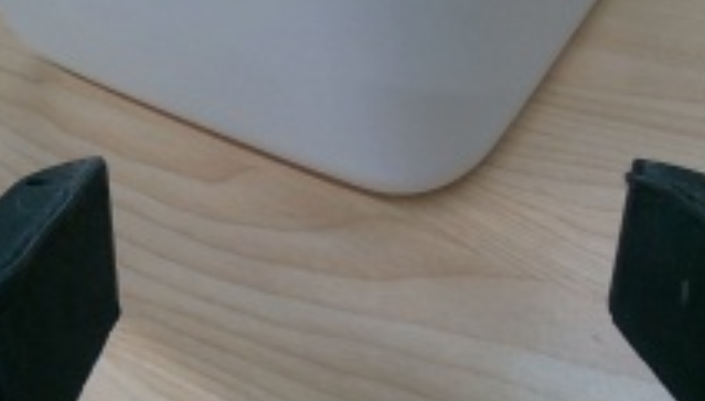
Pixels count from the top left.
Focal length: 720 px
Operator: What distance is the point at (97, 4) from the camera at?
(1) 19.1 inches
(2) 6.5 inches
(3) 9.3 inches
(4) 13.3 inches
Robot: 3
Operator: What distance is the point at (425, 97) from the camera at?
(1) 7.7 inches
(2) 4.1 inches
Robot: 1
Operator: What distance is the point at (190, 306) from the camera at?
(1) 16.5 inches
(2) 9.3 inches
Robot: 2
Operator: What distance is the point at (587, 137) from the camera at?
(1) 9.6 inches
(2) 2.2 inches
(3) 1.1 inches
(4) 4.6 inches
Robot: 1
Operator: What distance is the point at (100, 54) from the camera at?
(1) 5.4 inches
(2) 10.5 inches
Robot: 2
Operator: What distance is the point at (273, 323) from the camera at?
(1) 8.8 inches
(2) 5.3 inches
Robot: 1
Operator: Estimate, in the real 3D scene, the distance from the point at (273, 323) to the point at (402, 173).
(1) 7.5 inches
(2) 2.4 inches
(3) 4.2 inches
(4) 1.4 inches
Robot: 2
Operator: Let me know the depth of the point at (402, 173).
(1) 5.0 inches
(2) 8.7 inches
(3) 15.0 inches
(4) 2.9 inches
Robot: 2
